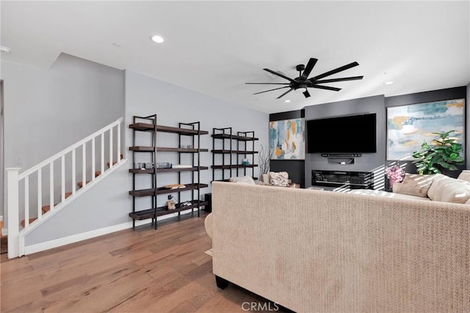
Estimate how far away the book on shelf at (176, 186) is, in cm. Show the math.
Endpoints: (164, 187), (185, 185)
Actual size ≈ 37.8 cm
Size in pixels = √((185 - 164)² + (187 - 185)²) = 21 px
Focal length ≈ 220 px
Distance = focal length · actual size / size in pixels = 220 · 37.8 / 21 = 396.0 cm
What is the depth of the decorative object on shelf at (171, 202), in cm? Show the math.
Endpoints: (170, 194), (171, 209)
Actual size ≈ 26.8 cm
Size in pixels = √((171 - 170)² + (209 - 194)²) = 15 px
Distance = focal length · actual size / size in pixels = 220 · 26.8 / 15 = 393.1 cm
